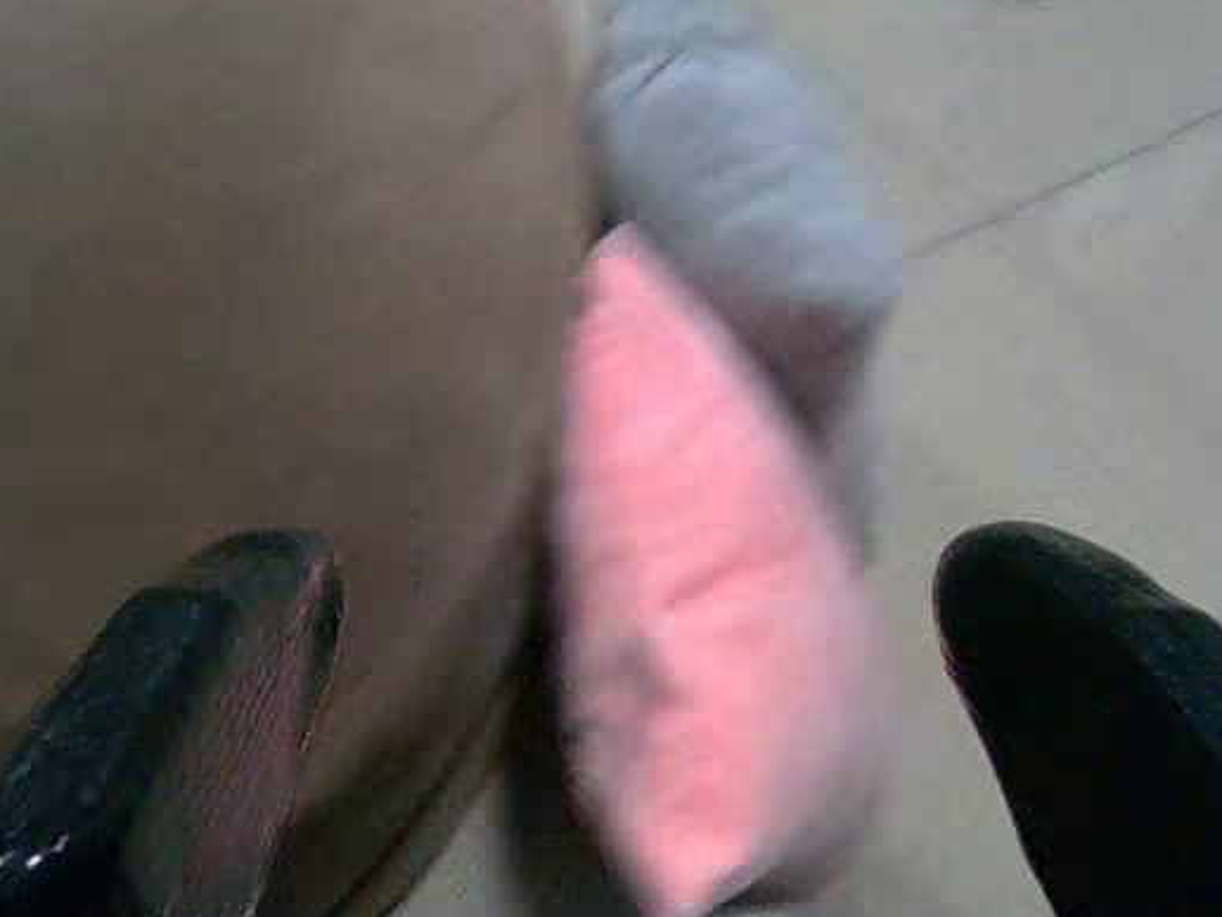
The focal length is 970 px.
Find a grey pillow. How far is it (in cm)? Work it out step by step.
Location: (721, 159)
Edges: (682, 272), (841, 152)
Size in pixels = √((841 - 682)² + (272 - 152)²) = 199 px
Real size ≈ 9.8 cm
Depth = focal length · real size / size in pixels = 970 · 9.8 / 199 = 47.8 cm
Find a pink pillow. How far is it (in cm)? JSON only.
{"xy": [716, 617], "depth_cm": 35.7}
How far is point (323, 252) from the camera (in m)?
0.364
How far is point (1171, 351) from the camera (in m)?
0.824
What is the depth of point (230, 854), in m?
0.074
